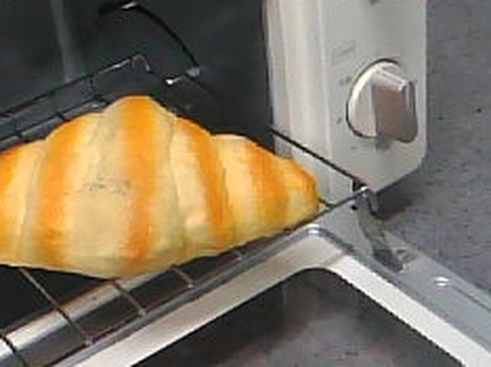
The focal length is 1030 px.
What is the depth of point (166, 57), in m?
0.517
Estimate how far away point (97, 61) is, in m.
0.572
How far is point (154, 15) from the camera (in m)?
0.514
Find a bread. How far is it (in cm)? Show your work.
Location: (114, 189)
Edge pixels: (84, 113), (133, 278)
Apparent span = sqrt((133 - 84)^2 + (278 - 113)^2) = 172 px
True span ≈ 6.6 cm
Distance = focal length * true span / apparent span = 1030 * 6.6 / 172 = 39.5 cm
